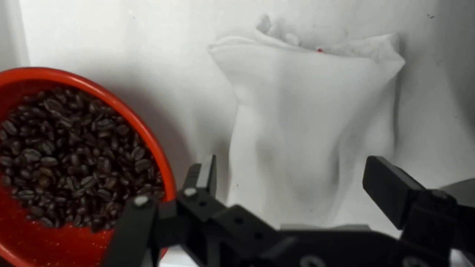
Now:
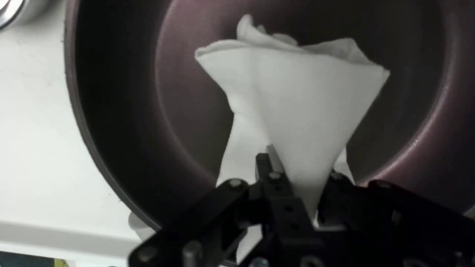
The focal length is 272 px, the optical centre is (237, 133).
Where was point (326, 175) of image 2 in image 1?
on the gripper
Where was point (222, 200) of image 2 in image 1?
on the gripper
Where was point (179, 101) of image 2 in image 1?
out of view
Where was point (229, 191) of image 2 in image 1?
on the gripper
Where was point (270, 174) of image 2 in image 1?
on the gripper
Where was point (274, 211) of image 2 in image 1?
on the gripper
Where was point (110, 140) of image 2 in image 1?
out of view
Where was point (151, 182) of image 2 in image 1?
out of view
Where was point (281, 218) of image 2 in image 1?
on the gripper
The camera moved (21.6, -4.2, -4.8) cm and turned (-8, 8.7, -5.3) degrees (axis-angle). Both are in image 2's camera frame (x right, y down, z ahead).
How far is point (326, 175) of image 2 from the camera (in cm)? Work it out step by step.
In image 1: it moves with the camera, so can't triangulate
Depth ≈ 13.4 cm
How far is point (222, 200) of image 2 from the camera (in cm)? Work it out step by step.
In image 1: it moves with the camera, so can't triangulate
Depth ≈ 10.8 cm
